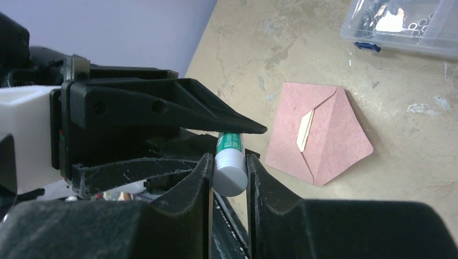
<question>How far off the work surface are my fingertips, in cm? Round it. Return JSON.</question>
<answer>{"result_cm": 27}</answer>
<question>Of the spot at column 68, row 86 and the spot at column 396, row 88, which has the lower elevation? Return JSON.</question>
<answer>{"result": "spot at column 396, row 88"}</answer>
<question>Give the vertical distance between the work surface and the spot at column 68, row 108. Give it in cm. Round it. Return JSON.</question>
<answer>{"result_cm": 35}</answer>
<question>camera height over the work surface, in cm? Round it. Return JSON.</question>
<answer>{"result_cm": 37}</answer>
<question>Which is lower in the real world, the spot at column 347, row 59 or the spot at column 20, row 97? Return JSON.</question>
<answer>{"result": "spot at column 347, row 59"}</answer>
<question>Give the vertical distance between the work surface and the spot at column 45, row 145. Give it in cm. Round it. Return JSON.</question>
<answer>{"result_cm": 36}</answer>
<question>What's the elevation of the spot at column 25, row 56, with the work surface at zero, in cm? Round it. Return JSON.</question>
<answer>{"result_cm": 37}</answer>
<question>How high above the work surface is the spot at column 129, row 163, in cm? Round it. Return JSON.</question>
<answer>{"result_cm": 31}</answer>
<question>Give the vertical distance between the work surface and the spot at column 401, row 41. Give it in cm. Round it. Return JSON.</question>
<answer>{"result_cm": 4}</answer>
